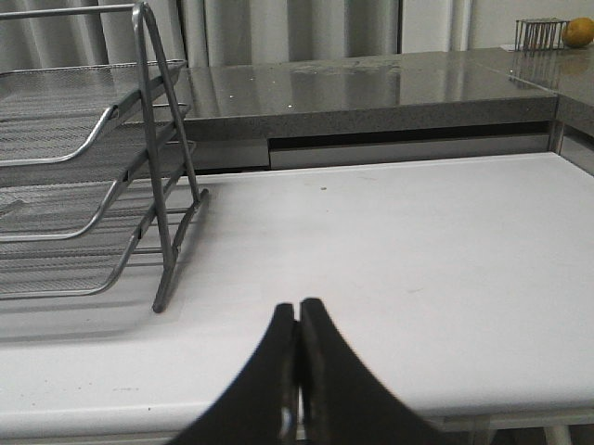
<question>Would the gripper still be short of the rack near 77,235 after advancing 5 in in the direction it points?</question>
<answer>Yes.</answer>
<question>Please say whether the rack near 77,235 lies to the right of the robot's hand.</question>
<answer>No.</answer>
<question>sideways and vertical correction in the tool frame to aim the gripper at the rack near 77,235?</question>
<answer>Left 7.0 in and down 3.0 in.</answer>
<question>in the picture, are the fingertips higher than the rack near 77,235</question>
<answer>No.</answer>
